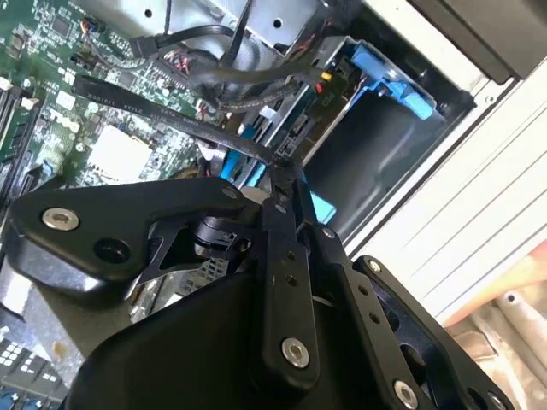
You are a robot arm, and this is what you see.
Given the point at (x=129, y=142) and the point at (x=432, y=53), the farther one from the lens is the point at (x=129, y=142).
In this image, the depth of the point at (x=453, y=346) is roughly nine centimetres.
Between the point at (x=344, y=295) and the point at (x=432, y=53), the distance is twelve centimetres.
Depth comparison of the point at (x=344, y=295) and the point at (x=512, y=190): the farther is the point at (x=512, y=190).
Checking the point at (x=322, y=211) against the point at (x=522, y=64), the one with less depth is the point at (x=522, y=64).
